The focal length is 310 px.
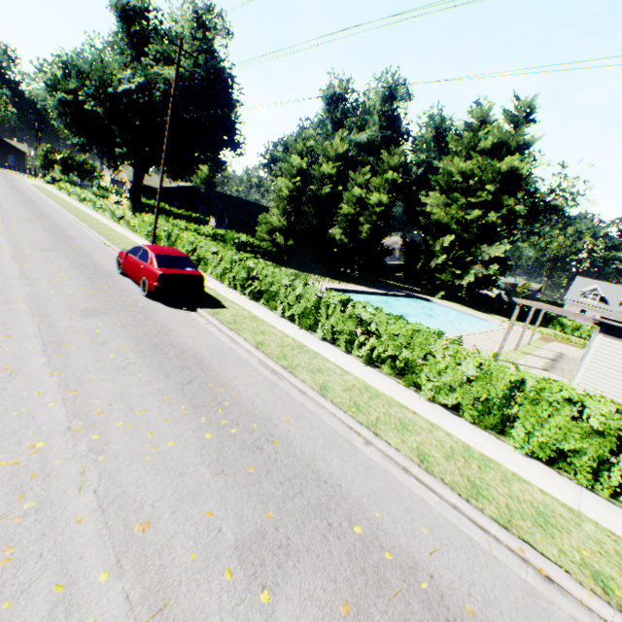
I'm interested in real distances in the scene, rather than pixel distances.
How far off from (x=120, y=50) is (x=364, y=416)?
44.5 metres

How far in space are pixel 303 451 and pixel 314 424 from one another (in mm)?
910

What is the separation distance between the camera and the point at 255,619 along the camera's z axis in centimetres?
295

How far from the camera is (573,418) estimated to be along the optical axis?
7180 mm

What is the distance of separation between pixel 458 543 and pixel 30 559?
506 cm

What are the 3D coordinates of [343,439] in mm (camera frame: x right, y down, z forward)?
(634, 2507, 6055)

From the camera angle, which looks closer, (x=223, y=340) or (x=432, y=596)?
(x=432, y=596)

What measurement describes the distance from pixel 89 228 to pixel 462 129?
64371 millimetres

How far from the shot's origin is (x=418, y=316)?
3569cm

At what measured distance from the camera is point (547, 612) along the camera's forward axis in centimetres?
378

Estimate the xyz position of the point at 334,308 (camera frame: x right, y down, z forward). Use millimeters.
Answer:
(872, -89, 11391)

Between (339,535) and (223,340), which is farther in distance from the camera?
(223,340)

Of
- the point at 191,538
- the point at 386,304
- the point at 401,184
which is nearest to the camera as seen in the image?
the point at 191,538

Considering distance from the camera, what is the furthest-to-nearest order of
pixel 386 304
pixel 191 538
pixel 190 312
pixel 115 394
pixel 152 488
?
pixel 386 304
pixel 190 312
pixel 115 394
pixel 152 488
pixel 191 538

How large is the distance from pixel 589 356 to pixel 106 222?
34.4 m

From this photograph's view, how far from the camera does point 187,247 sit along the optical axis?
1845 cm

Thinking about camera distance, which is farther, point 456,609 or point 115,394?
point 115,394

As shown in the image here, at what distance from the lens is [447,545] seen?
170 inches

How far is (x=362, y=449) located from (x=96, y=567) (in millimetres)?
4227

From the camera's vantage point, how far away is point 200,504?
394 centimetres

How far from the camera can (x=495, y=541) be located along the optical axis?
462cm

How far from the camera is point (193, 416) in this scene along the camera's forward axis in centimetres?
554

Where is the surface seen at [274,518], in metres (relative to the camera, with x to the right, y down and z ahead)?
(-0.47, 2.69, 4.03)
